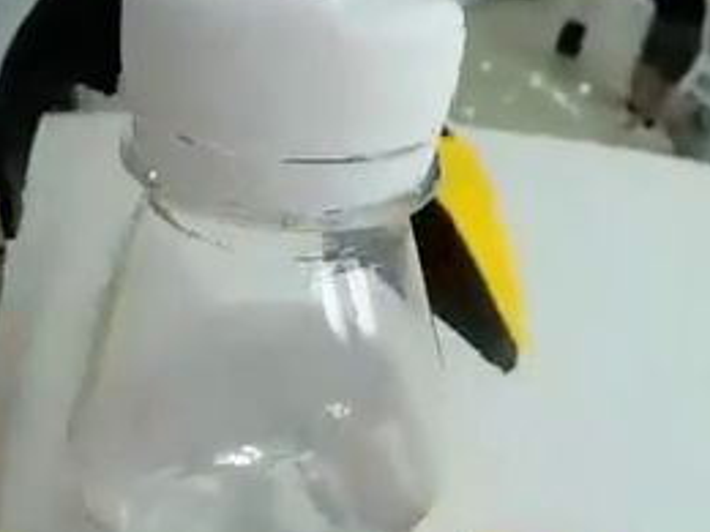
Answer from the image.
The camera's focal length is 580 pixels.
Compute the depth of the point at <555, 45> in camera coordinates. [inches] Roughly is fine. 177 inches from the camera.
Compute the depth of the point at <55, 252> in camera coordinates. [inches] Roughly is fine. 11 inches from the camera.
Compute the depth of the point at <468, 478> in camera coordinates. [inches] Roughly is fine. 9 inches from the camera.
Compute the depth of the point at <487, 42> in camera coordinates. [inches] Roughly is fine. 167 inches from the camera.
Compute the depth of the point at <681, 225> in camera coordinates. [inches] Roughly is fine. 18 inches from the camera.
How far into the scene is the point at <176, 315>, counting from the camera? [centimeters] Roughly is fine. Its depth is about 6 centimeters.
